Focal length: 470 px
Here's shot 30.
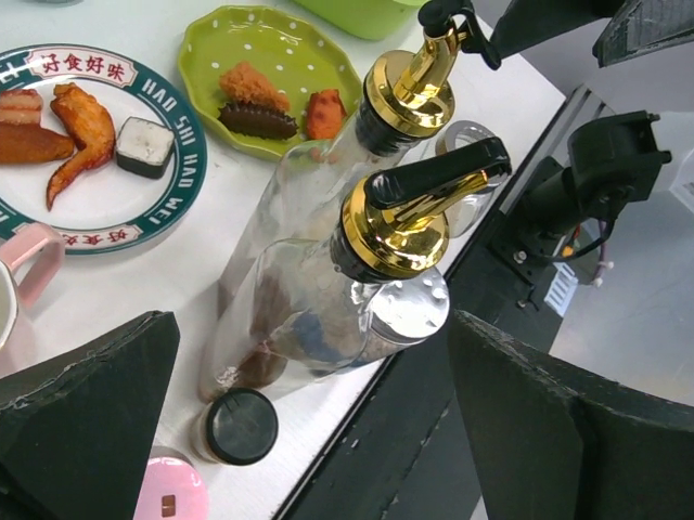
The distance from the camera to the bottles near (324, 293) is 18.7 cm.
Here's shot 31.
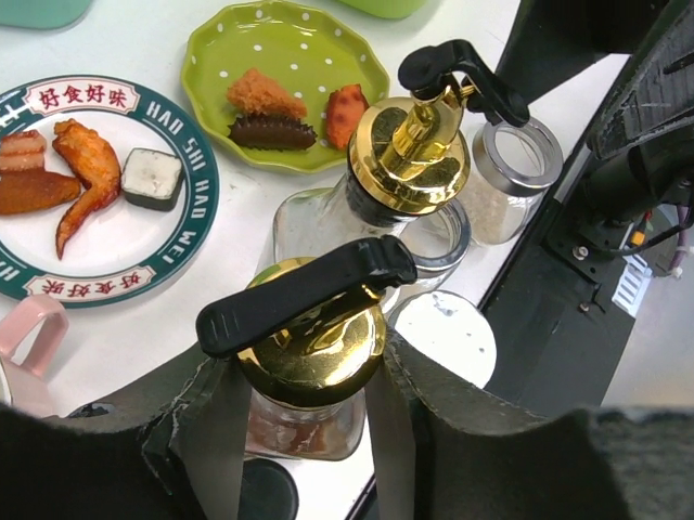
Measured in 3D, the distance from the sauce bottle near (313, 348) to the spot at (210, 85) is 38.3 cm.
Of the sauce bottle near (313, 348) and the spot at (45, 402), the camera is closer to the sauce bottle near (313, 348).
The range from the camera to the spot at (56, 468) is 3.2 cm.
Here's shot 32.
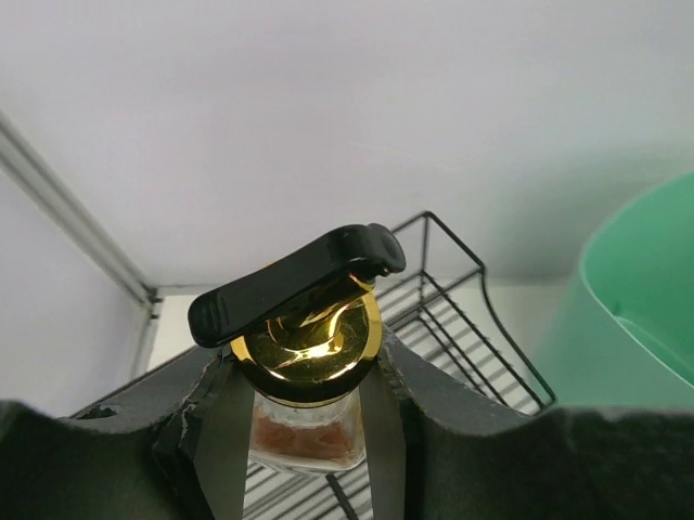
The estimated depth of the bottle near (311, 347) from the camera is 10.3 cm.
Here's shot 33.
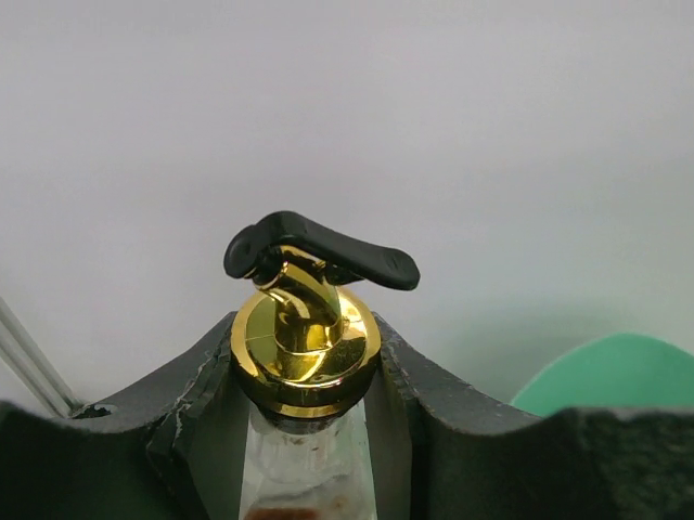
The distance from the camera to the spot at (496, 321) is 54.2 cm.
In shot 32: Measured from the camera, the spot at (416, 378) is 9.1 cm away.
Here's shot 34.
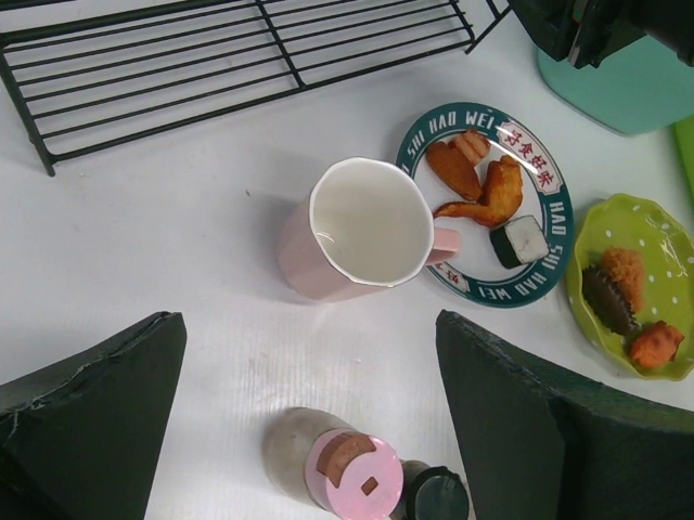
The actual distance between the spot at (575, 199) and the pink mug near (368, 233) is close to 28.9 cm.
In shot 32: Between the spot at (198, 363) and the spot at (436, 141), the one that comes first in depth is the spot at (198, 363).
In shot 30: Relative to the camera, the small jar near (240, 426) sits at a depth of 25.3 cm.
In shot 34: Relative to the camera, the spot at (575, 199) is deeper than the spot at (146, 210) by 17.7 cm.
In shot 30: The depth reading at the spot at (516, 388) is 10.0 cm.
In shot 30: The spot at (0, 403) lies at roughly 7.1 cm from the camera.
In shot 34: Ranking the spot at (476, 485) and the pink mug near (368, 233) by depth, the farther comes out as the pink mug near (368, 233).
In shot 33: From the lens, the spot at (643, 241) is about 46.5 cm away.
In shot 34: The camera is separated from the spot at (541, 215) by 48.8 cm.
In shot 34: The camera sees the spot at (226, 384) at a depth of 33.8 cm.
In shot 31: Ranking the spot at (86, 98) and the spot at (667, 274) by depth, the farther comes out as the spot at (667, 274).
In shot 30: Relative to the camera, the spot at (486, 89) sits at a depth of 64.7 cm.
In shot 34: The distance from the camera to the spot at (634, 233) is 53.5 cm.
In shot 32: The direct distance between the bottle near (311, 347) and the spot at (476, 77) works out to 41.0 cm.
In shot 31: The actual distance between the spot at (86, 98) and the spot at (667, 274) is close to 58.5 cm.
